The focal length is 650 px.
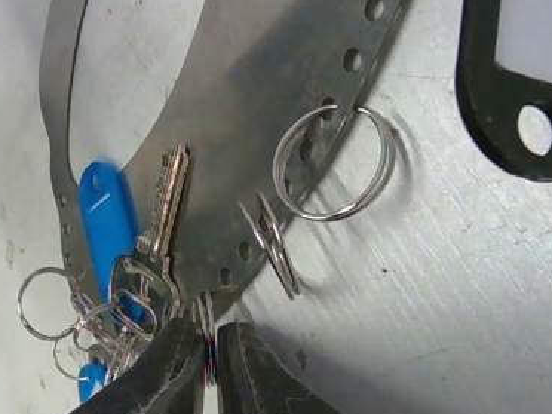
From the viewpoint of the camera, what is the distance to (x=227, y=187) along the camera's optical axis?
5.91 inches

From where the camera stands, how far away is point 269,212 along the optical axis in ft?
0.462

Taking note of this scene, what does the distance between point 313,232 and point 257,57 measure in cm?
4.0

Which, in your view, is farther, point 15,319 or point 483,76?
point 15,319

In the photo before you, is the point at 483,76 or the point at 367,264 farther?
the point at 367,264

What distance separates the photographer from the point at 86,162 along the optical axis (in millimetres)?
196

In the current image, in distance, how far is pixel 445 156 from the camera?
11.1cm

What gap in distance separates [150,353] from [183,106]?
0.069 meters

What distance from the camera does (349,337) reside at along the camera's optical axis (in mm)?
128

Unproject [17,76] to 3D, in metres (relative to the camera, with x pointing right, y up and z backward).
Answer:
(-0.092, 0.047, -0.227)

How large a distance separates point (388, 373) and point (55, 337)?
0.140 metres

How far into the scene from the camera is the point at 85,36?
0.627 feet

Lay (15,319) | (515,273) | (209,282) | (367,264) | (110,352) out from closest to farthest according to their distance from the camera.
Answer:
(515,273) < (367,264) < (209,282) < (110,352) < (15,319)

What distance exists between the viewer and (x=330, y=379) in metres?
0.132

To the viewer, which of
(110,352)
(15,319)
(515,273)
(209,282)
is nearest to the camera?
(515,273)

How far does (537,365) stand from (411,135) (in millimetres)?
43

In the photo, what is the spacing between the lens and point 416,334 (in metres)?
0.117

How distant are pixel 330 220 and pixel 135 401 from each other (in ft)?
0.184

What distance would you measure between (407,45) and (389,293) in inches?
1.73

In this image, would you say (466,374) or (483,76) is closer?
(483,76)

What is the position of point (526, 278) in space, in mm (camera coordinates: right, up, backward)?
(39, -11, -103)

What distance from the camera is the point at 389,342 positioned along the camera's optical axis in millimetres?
121

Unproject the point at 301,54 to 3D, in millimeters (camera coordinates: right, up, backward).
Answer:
(5, 30, -131)
